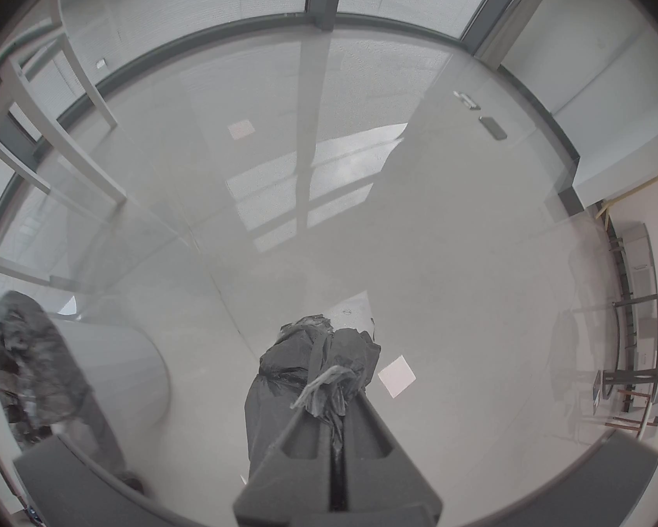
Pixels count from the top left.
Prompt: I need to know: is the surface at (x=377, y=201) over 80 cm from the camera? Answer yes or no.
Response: no

